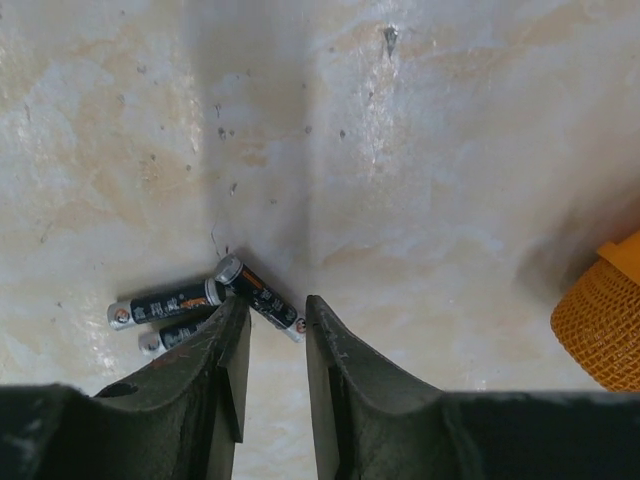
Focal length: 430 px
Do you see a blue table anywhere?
no
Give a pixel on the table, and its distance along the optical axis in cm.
(462, 150), 13.5 centimeters
